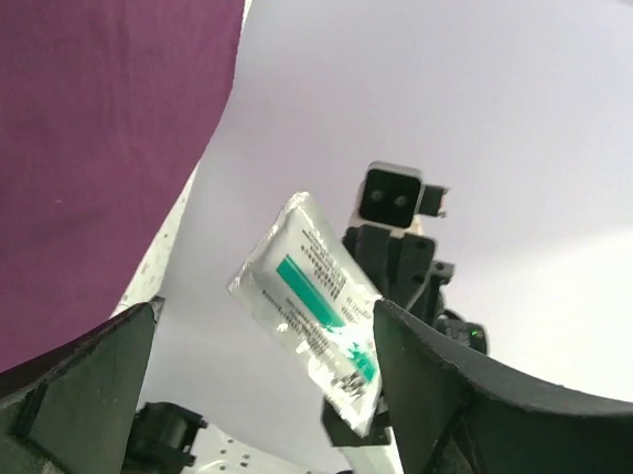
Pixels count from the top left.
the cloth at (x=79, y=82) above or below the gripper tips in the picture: above
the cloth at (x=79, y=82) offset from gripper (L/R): left by 127 millimetres
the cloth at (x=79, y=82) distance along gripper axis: 182 millimetres
